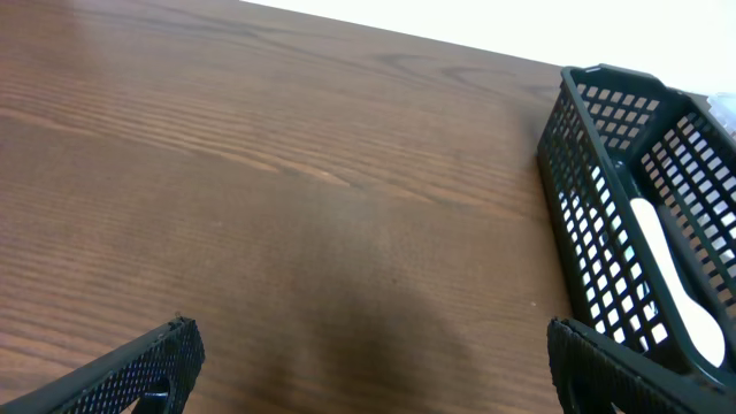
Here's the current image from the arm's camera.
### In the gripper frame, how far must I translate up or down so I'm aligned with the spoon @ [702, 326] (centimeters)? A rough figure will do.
down by 12 centimeters

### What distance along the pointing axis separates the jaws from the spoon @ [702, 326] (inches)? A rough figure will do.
5 inches

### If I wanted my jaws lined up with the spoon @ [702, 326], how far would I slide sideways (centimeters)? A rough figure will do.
right by 23 centimeters

